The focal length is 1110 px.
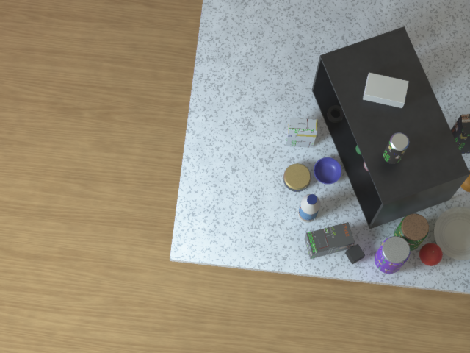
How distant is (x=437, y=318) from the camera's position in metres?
4.098

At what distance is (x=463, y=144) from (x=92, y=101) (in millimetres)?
1570

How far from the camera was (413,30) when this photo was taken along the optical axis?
3602mm

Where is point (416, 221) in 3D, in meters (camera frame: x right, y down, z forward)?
(0.538, 0.134, 3.273)

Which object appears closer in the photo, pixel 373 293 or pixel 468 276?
pixel 468 276

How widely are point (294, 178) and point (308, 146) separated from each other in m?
0.124

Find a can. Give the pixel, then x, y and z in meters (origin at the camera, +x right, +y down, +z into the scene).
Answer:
(396, 148), at (0.444, -0.078, 3.043)

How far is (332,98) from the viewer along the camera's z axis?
352.1 centimetres

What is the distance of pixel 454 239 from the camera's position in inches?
133.98

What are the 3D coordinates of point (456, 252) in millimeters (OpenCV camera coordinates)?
(678, 233, 3385)

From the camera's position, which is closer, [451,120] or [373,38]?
[373,38]

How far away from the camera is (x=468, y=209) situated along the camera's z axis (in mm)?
3412

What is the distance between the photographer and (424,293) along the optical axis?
4123 mm

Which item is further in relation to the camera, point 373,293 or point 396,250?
point 373,293

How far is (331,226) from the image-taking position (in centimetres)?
333.3

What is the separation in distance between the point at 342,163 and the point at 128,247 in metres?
1.052

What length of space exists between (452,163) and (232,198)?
0.689 m

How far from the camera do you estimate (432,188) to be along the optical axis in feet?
10.402
